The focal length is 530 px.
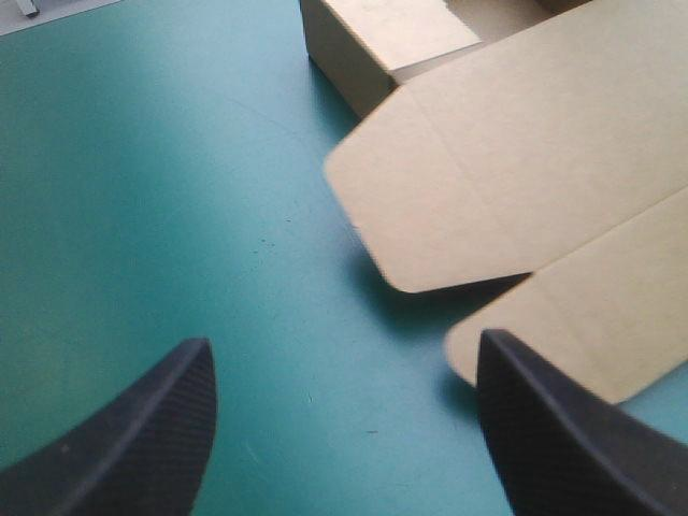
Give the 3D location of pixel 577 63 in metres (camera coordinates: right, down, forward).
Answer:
(0.189, -0.133, 0.426)

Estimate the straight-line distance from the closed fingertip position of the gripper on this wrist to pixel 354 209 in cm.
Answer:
27.9

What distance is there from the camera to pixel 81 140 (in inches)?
22.28

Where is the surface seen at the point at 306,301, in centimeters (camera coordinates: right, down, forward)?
(-2.8, 5.9, 44.7)

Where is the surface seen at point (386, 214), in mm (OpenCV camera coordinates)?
(34, -12, 390)

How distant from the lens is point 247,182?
1.712 feet

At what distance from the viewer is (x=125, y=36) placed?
65.7 centimetres

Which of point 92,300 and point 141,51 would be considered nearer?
point 92,300

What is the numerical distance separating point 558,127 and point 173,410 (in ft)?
1.26

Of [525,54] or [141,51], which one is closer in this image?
[525,54]

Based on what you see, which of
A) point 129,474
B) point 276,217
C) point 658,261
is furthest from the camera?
point 276,217

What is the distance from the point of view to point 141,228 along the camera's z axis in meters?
0.50

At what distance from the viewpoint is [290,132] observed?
0.55m

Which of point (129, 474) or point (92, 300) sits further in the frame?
point (92, 300)

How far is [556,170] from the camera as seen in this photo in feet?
1.29

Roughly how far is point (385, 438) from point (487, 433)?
29.2 cm

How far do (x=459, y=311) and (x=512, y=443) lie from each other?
0.34 metres

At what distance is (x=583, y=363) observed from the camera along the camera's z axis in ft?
1.12

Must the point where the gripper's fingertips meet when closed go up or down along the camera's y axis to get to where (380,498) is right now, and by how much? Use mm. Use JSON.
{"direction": "down", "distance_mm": 150}

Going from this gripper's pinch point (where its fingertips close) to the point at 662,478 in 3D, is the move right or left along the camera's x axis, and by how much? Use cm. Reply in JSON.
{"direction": "right", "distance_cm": 3.7}

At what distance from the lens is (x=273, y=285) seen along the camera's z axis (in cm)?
45.7

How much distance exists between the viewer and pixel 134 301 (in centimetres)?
45.8

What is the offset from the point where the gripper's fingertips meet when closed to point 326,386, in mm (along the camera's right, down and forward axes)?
(-12, 87, 287)

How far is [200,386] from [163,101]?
540 mm

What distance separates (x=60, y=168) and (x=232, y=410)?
1.046ft

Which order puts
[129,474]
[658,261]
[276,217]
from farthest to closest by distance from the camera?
1. [276,217]
2. [658,261]
3. [129,474]

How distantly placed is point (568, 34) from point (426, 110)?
0.14 metres
